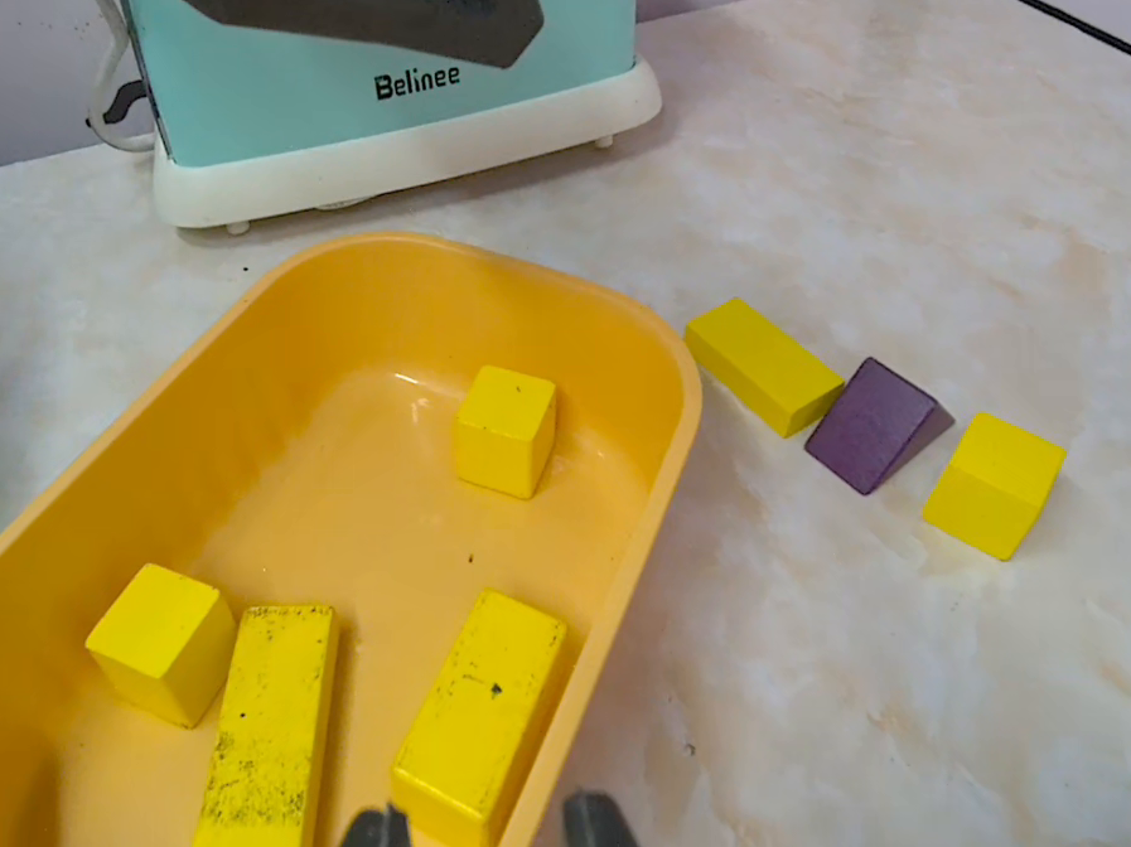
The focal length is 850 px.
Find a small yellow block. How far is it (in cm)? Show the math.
Location: (762, 363)
Opposite edges: (698, 316), (821, 415)
Size in pixels = sqrt((821 - 698)^2 + (415 - 316)^2) = 158 px
True size: about 6.3 cm
Distance from the camera = focal length * true size / size in pixels = 850 * 6.3 / 158 = 33.9 cm
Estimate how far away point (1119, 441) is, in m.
0.33
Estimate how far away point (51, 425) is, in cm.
35.6
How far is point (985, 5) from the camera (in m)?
0.59
